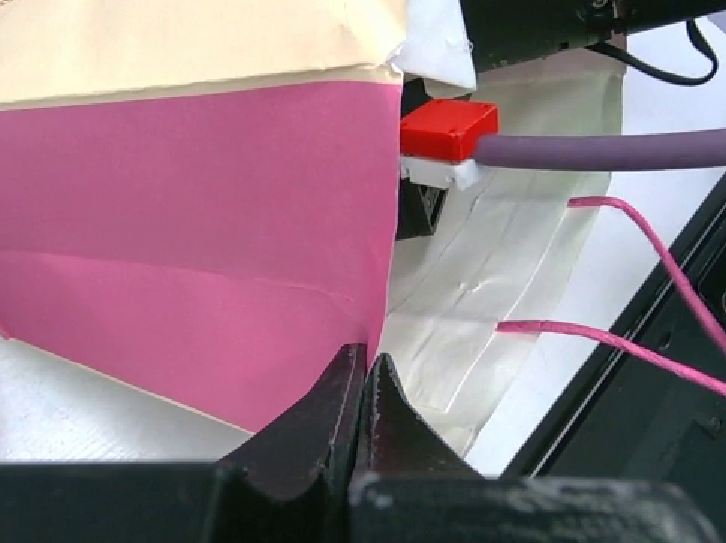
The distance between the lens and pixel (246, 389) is 16.8 centimetres.
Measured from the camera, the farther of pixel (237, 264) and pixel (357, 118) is pixel (237, 264).
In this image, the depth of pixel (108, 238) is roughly 15.4 centimetres.
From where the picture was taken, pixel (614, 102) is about 23.4 centimetres away.
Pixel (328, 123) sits 9.8 centimetres from the camera.
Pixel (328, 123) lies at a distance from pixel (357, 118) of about 0.5 centimetres.
